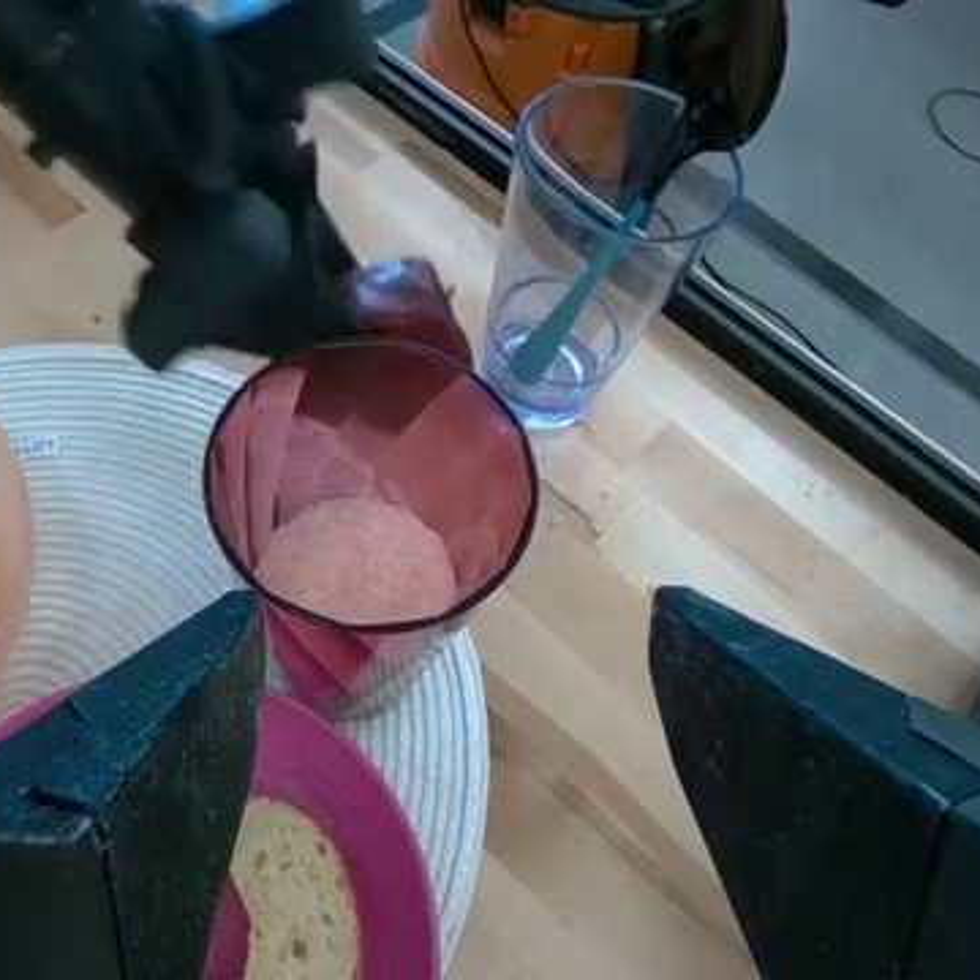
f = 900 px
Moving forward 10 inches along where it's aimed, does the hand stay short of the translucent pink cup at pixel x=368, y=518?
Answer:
No.
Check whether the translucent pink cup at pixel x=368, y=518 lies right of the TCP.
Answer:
No.
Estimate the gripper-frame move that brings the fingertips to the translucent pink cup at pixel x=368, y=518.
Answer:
Left: 0.7 inches; down: 2.7 inches; forward: 8.3 inches.
